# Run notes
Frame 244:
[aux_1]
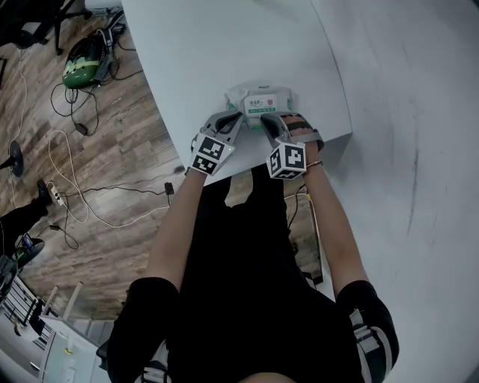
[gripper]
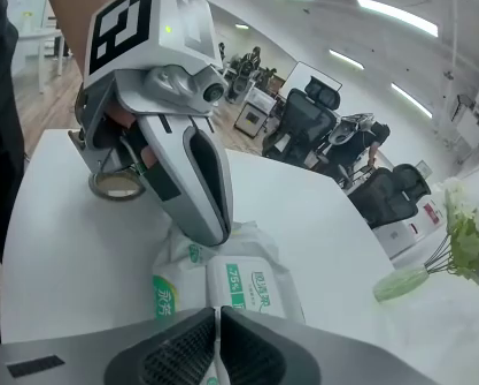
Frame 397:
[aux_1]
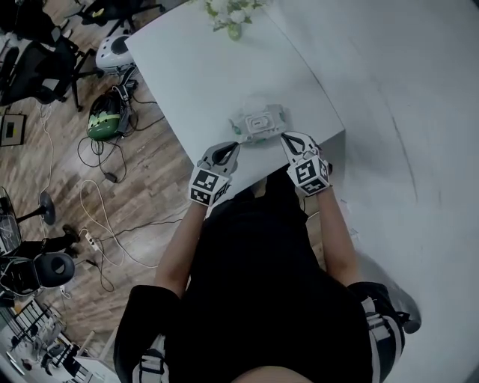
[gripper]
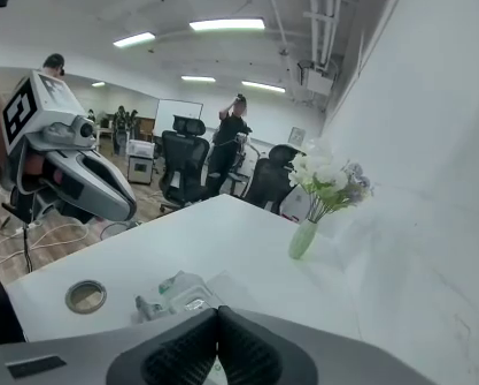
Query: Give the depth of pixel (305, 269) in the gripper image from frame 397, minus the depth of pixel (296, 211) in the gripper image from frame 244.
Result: 12.8 centimetres
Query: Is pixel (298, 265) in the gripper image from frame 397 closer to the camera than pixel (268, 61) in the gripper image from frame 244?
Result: yes
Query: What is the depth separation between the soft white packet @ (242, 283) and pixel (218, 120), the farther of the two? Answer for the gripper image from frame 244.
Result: 314.4 centimetres
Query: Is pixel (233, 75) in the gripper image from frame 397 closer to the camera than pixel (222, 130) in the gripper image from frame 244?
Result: no
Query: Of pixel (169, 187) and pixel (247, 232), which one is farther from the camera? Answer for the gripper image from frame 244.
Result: pixel (247, 232)
